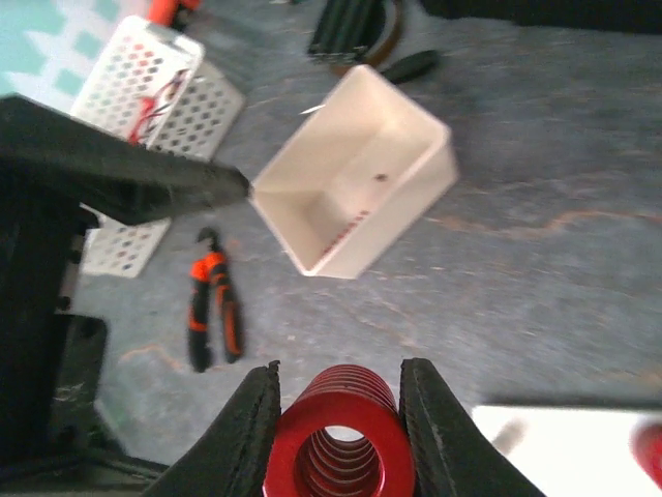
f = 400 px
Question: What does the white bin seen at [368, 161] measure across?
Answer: Roughly 14.3 cm.

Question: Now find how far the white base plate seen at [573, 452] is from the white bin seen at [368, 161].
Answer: Roughly 26.6 cm.

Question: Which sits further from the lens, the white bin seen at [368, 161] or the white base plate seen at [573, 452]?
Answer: The white bin.

